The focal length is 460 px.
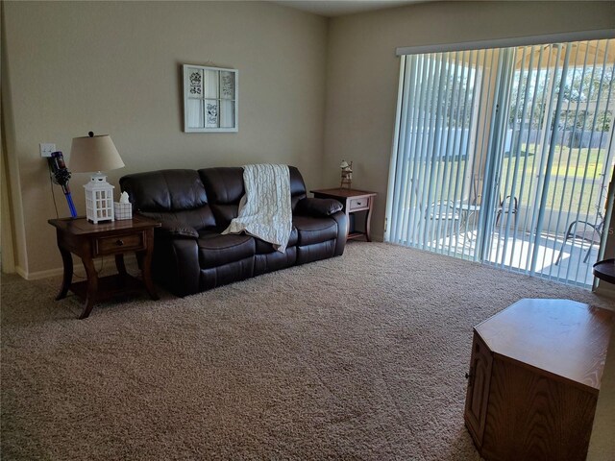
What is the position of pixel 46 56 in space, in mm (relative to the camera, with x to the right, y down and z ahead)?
(-2067, -1382, 3676)

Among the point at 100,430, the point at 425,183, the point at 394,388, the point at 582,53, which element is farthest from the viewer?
the point at 425,183

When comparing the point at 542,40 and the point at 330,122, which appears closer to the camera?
the point at 542,40

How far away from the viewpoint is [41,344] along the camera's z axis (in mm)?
2863

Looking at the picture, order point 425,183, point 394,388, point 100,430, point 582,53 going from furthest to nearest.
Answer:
1. point 425,183
2. point 582,53
3. point 394,388
4. point 100,430

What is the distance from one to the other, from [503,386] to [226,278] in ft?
8.21

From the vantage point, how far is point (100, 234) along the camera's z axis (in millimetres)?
3178

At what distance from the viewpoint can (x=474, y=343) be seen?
6.98ft

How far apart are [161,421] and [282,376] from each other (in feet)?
2.26

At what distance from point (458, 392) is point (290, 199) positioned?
2871mm

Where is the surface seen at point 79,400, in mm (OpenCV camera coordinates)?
(-1138, 850, 2312)

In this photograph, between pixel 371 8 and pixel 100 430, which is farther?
pixel 371 8

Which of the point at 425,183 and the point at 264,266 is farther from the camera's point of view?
the point at 425,183

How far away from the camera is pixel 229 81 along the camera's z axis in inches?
191

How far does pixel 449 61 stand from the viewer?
4.71 meters

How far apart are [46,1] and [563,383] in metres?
4.22

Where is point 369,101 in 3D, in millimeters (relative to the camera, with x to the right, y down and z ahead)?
(729, -1520, 5457)

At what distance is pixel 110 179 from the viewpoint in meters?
4.21

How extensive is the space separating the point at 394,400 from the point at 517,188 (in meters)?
2.80

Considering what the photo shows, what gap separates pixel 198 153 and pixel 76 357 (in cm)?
260

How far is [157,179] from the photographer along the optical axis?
4078mm

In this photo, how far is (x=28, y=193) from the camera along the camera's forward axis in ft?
12.4

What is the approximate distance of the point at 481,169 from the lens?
15.1 feet
